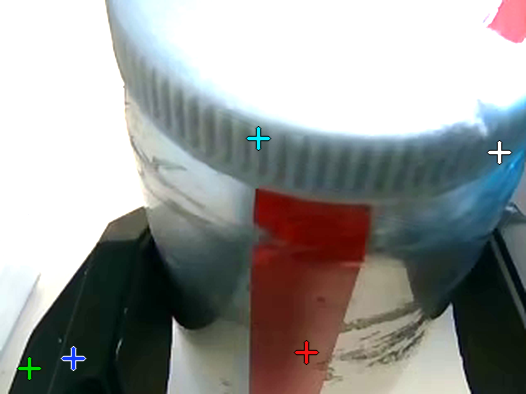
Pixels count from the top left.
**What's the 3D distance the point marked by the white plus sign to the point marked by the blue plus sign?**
~2.2 in

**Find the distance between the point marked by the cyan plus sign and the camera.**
~2.4 in

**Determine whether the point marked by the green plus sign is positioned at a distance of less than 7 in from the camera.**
Yes

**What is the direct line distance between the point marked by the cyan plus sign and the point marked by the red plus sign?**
~1.8 in

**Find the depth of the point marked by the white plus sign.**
~2.5 in

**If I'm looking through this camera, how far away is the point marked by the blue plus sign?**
~3.2 in

